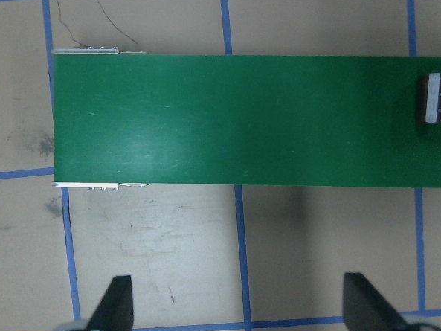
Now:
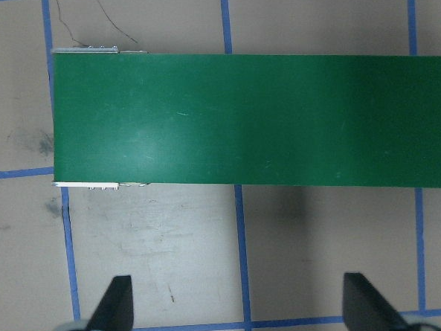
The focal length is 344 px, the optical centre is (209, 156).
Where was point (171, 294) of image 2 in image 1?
[171, 294]
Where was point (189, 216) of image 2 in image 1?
[189, 216]
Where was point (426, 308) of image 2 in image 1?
[426, 308]
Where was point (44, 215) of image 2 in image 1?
[45, 215]
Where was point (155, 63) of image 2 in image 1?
[155, 64]
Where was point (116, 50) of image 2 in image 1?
[116, 51]
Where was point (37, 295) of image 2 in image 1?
[37, 296]
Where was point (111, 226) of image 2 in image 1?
[112, 226]
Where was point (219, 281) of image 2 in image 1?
[219, 281]
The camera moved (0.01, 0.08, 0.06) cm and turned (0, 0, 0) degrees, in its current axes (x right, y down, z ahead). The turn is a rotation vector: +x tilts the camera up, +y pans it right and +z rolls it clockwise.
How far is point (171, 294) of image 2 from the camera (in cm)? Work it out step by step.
In image 1: (171, 294)
Lens distortion: small
Corrected for the turn = (171, 294) rotated by (0, 0, 0) degrees = (171, 294)
Parallax in x = 171 - 171 = 0 px, too small to triangulate
Estimated depth ≈ 48.2 cm
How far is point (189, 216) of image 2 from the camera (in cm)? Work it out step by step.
In image 1: (189, 216)
Lens distortion: small
Corrected for the turn = (189, 216) rotated by (0, 0, 0) degrees = (189, 216)
Parallax in x = 189 - 189 = 0 px, too small to triangulate
Estimated depth ≈ 47.5 cm
